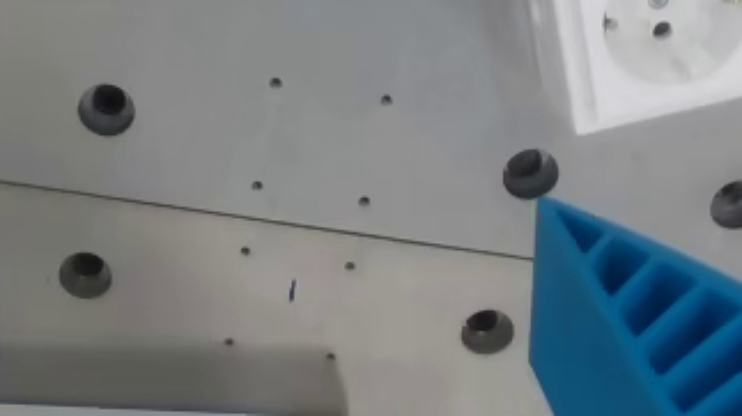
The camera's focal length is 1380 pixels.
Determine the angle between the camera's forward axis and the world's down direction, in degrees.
~25°.
